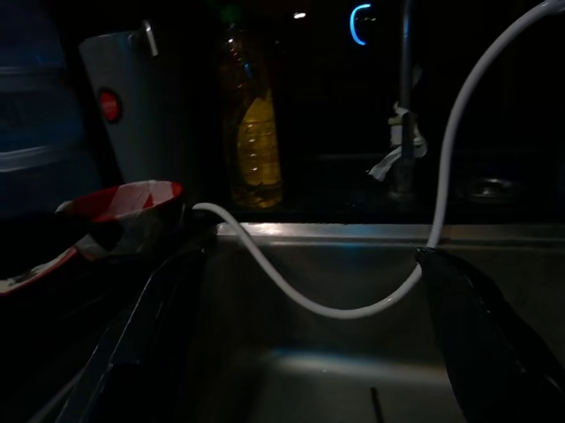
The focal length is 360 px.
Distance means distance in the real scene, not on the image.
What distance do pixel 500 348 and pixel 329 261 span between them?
40.7cm

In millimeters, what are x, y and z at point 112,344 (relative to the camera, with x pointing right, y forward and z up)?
(-31, 67, -26)

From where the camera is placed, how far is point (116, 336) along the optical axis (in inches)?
2.69

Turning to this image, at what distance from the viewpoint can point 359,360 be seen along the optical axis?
50.2 centimetres

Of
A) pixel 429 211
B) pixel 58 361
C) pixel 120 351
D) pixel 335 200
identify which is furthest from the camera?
pixel 335 200

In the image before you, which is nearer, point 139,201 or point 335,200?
point 139,201

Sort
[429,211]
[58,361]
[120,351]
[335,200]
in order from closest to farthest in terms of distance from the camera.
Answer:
[120,351] < [58,361] < [429,211] < [335,200]

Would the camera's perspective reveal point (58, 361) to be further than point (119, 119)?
No

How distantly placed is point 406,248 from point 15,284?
42.4 centimetres

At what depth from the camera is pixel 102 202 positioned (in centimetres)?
43.5

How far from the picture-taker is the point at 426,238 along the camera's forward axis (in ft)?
1.43

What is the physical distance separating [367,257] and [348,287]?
52 mm

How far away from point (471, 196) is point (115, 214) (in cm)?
44.6

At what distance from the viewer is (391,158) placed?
0.43 metres

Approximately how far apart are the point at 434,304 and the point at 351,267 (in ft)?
1.24

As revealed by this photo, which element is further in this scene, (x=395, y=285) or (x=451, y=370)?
(x=395, y=285)

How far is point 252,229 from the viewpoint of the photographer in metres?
0.51

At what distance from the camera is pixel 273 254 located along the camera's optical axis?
0.49 m

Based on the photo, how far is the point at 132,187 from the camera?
44.9cm

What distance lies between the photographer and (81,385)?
0.06m

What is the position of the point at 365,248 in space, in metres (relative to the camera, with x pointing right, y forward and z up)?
(0.111, 0.456, -0.054)

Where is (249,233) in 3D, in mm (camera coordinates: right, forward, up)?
(-41, 503, -39)

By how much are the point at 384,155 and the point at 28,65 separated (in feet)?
1.71
